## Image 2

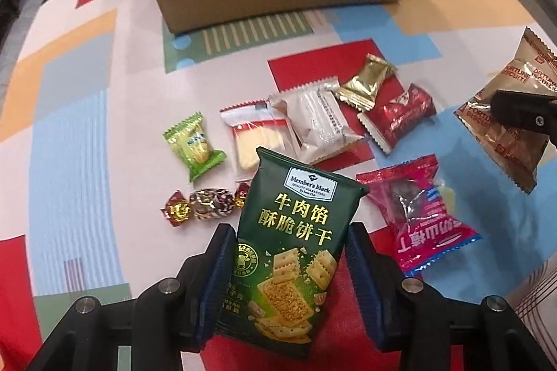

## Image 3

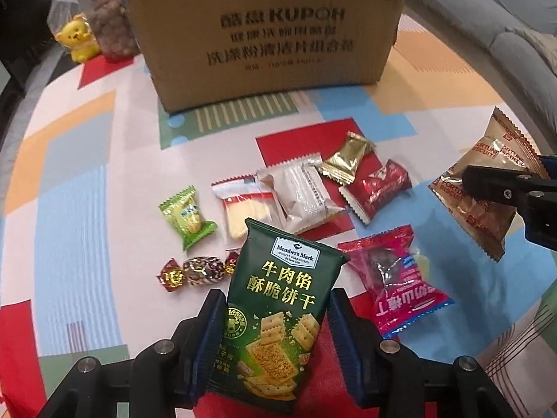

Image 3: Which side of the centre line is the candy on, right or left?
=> Left
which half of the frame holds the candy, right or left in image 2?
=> Left
